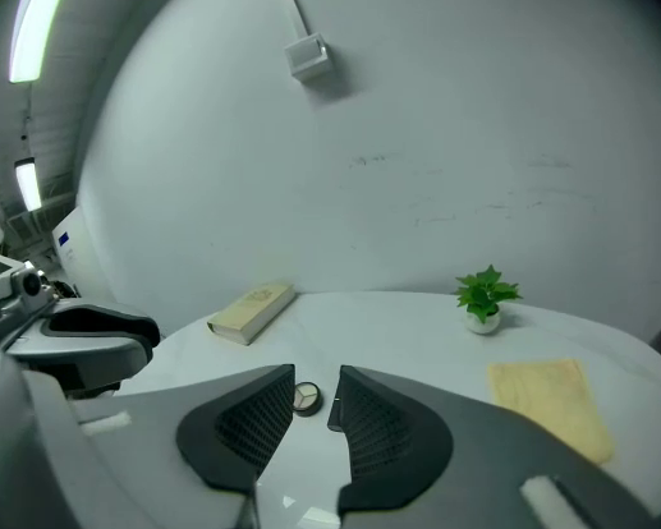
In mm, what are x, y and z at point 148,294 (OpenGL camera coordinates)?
(-1293, -197, -1047)

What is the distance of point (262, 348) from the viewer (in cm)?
37.9

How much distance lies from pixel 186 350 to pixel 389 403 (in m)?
0.567

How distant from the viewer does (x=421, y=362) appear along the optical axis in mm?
264

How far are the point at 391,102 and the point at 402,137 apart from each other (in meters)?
0.078

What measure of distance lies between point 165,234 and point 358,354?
3.112 feet

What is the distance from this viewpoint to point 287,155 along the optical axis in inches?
17.30

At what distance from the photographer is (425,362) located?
0.862 ft

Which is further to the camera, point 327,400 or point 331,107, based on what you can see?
point 331,107

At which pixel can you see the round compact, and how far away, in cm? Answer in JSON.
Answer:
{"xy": [306, 399], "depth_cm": 23.2}

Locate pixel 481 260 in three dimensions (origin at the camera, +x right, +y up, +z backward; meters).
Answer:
(0.353, 0.015, -0.391)

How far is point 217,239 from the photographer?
616mm

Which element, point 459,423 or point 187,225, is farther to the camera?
point 187,225

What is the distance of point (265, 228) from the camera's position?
54.0 centimetres

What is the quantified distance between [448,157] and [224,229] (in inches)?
25.73

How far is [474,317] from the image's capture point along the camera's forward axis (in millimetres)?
268

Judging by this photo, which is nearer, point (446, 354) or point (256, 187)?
point (446, 354)

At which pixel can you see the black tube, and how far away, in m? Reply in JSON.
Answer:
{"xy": [333, 417], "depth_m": 0.197}

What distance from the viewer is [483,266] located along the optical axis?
39.3 centimetres
